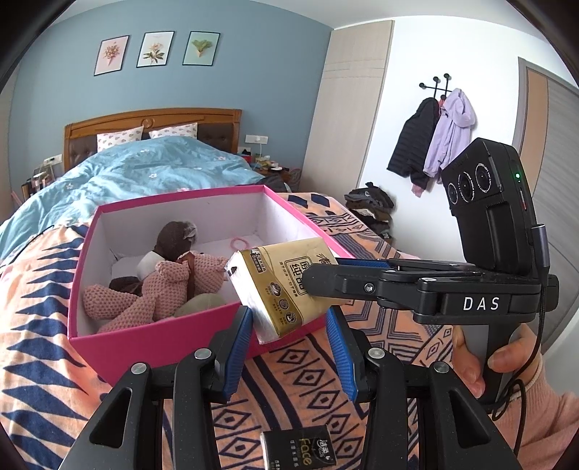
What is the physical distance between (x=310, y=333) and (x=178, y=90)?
2.21 m

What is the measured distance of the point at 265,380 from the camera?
21.4 centimetres

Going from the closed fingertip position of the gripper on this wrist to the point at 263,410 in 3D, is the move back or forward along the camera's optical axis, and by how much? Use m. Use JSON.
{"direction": "forward", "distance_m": 0.055}

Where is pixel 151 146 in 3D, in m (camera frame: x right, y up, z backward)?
(-1.000, 0.780, -1.227)

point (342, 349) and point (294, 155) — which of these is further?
point (294, 155)

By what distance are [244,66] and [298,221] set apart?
7.186ft

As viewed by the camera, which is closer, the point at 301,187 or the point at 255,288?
the point at 255,288

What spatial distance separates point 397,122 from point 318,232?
171.8 centimetres

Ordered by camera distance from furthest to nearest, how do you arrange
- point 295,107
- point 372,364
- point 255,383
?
1. point 295,107
2. point 255,383
3. point 372,364

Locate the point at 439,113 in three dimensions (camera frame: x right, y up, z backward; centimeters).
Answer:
(102.0, 97.8, -104.9)

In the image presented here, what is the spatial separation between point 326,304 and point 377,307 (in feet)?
0.81

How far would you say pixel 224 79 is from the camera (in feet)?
5.05

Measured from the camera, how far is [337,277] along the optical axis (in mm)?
117

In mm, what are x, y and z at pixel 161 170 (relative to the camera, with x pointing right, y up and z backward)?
(-751, 494, -1071)

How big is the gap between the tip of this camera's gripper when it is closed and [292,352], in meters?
0.15

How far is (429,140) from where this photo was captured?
1.14m

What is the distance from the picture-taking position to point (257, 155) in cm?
216.6

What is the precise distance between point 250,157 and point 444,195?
1809 millimetres

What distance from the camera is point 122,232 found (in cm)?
27.8

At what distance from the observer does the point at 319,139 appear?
216.1cm

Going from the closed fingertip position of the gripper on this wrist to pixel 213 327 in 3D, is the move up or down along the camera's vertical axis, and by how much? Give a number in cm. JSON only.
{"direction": "down", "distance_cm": 2.1}

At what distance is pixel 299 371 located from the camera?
0.760 feet

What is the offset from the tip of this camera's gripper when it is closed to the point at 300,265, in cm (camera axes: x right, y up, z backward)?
(0.6, 2.9, -0.6)

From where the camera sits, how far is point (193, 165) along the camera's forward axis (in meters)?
1.30

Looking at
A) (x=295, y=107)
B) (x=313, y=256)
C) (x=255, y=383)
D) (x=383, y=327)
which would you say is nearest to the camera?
(x=313, y=256)

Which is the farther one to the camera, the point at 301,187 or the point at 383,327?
the point at 301,187

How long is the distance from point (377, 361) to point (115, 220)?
367mm
